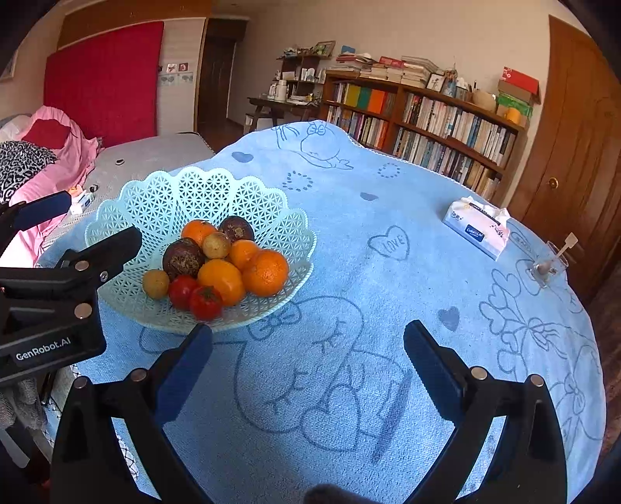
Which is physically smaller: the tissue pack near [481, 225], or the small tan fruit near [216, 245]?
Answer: The small tan fruit.
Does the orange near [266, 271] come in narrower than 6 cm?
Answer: Yes.
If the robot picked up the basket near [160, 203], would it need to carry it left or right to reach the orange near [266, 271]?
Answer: Right.
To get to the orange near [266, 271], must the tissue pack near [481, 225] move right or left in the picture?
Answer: Left.
